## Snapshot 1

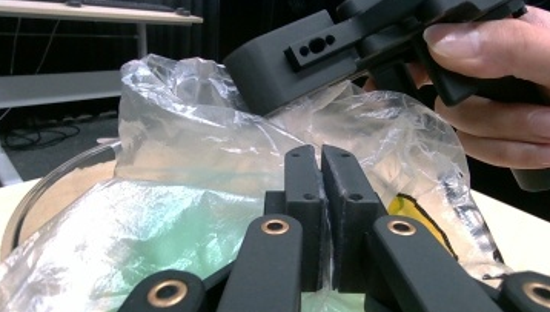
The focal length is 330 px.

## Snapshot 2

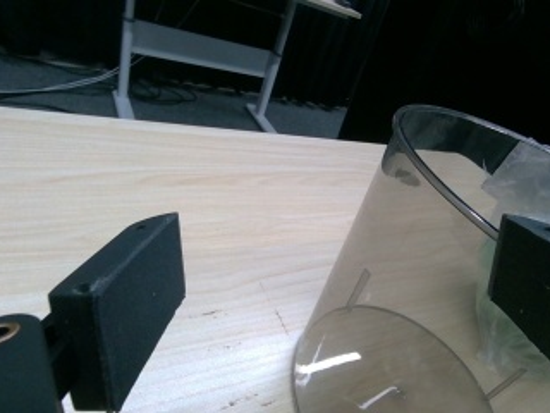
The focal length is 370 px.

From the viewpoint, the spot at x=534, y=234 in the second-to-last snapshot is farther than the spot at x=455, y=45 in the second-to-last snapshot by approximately 0.30 m.
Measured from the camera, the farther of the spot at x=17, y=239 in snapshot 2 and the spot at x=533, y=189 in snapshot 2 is the spot at x=17, y=239 in snapshot 2.
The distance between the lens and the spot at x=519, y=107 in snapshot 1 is 0.15 m.
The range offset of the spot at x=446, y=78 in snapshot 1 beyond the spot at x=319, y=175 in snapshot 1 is 0.05 m.
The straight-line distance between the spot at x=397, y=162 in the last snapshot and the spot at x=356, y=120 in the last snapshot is 1.62 m.
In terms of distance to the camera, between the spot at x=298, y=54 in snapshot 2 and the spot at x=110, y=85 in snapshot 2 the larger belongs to the spot at x=298, y=54 in snapshot 2.
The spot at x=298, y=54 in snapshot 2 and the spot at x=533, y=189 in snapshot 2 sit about 2.49 m from each other.
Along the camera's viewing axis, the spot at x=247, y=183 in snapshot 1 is 0.13 m out.
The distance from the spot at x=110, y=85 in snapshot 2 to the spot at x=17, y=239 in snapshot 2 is 2.05 m.
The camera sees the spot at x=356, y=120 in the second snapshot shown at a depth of 1.67 m.
